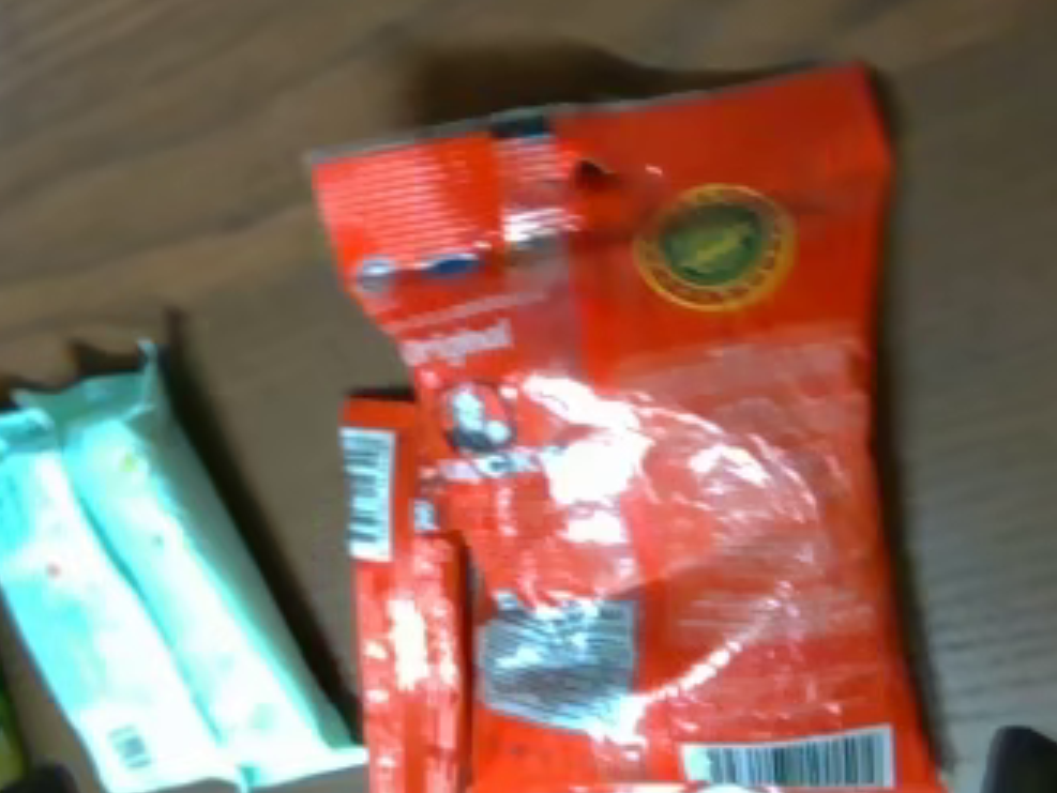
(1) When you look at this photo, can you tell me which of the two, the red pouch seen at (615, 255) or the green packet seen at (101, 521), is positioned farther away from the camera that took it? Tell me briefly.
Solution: The green packet is the farther one.
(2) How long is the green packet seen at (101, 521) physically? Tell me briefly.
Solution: I make the green packet seen at (101, 521) about 0.123 metres.
